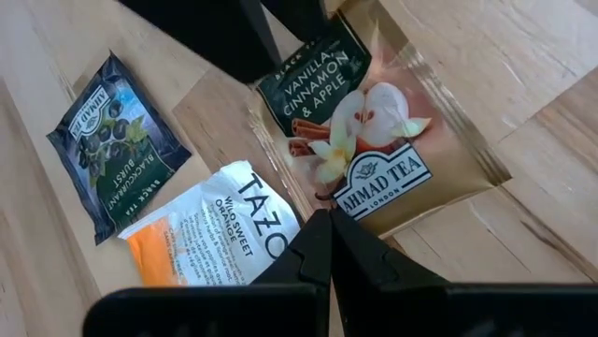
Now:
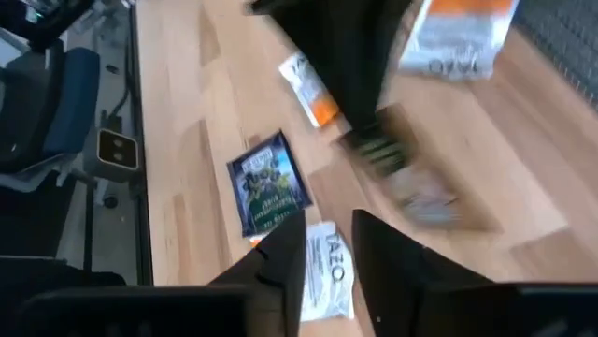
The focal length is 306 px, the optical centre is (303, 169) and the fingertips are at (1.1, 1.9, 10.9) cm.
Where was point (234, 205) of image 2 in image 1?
[76, 197]
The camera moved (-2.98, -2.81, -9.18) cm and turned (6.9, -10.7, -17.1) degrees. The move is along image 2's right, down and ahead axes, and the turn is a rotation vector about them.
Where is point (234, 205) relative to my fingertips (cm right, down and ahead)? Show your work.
In image 1: (76, 197)
Lens distortion: small
With the camera's turn undone = (76, 197) rotated by (-6.9, 10.7, 17.1) degrees = (150, 176)
Shift in x = 150 − 234 = -84 px
Pixels from centre = 150 − 303 = -153 px
Depth = (focal length × move right − pixels from centre × move ahead) ÷ shift = (306 × (-2.98) − (-153) × (-9.18)) ÷ (-84) = (-911.88 − 1404.54) ÷ (-84) = -2316.42 ÷ (-84) = 27.6 cm
Right of the camera = (x − centre x) × depth ÷ focal length = (234 − 303) × 27.6 ÷ 306 = -6.2 cm
Down from the camera = (y − centre y) × depth ÷ focal length = (205 − 169) × 27.6 ÷ 306 = 3.2 cm
From the fingertips = (right, down, depth) − fingertips = (-6.2, 3.2, 27.6) − (1.1, 1.9, 10.9) = (-7.3, 1.3, 16.7) cm
If I closed now, would that point be between the fingertips? no
